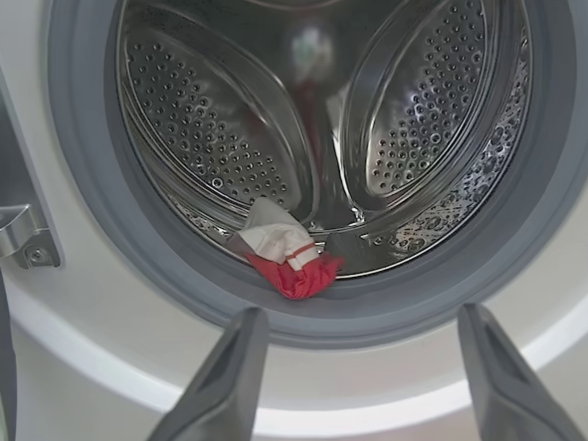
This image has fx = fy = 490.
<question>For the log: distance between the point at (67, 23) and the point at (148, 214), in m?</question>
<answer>about 0.113 meters</answer>
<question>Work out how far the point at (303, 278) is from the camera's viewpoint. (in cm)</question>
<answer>about 36.5 centimeters</answer>
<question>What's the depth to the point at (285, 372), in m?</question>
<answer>about 0.374 meters</answer>
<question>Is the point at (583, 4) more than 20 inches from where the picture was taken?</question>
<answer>no</answer>
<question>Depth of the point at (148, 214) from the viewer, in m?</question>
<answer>about 0.320 meters</answer>
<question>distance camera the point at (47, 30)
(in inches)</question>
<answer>about 10.3 inches</answer>
